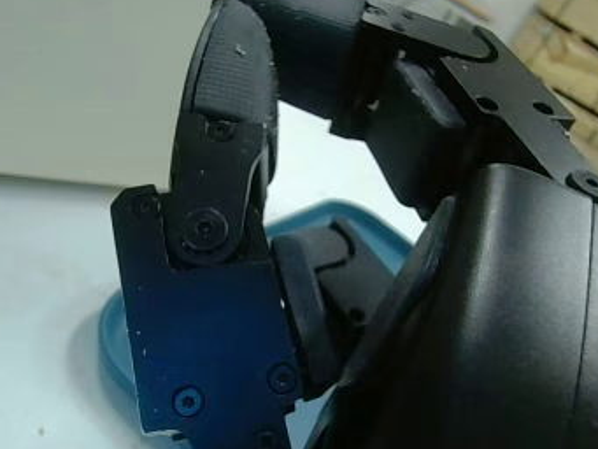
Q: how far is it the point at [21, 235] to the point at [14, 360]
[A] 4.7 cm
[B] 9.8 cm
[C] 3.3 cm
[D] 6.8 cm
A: D
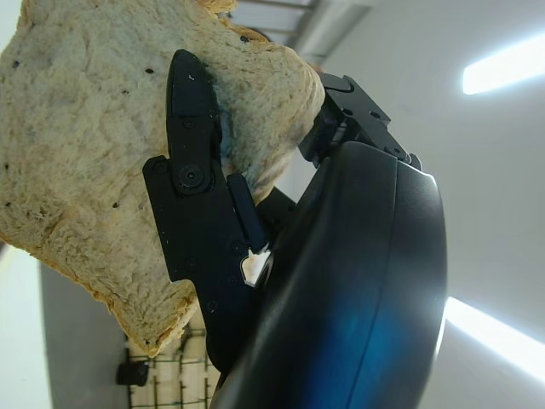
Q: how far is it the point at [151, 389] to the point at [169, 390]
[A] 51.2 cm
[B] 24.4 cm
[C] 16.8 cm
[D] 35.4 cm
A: B
